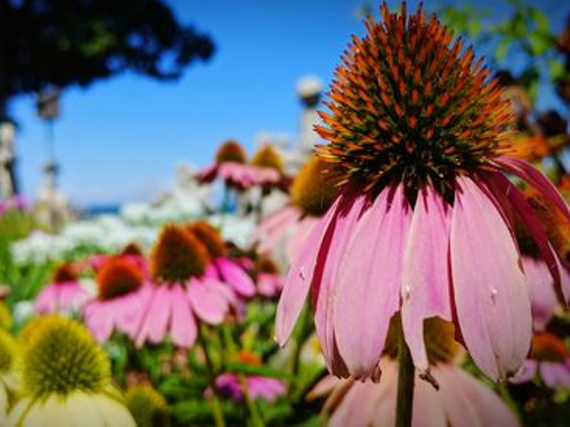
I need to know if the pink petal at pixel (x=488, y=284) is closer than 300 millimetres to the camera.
Yep.
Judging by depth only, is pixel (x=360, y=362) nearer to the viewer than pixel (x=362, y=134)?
Yep.
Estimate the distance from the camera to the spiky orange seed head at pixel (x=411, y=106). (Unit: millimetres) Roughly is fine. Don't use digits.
One hundred fifty-one millimetres.
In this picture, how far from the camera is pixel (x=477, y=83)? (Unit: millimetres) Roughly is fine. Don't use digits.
One hundred fifty-two millimetres.
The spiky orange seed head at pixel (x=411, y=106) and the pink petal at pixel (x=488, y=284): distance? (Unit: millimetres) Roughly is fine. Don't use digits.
Thirty-nine millimetres.
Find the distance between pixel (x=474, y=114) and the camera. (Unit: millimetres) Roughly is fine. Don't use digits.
One hundred fifty-one millimetres.
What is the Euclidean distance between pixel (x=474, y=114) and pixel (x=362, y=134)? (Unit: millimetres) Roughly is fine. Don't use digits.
Twenty-two millimetres.
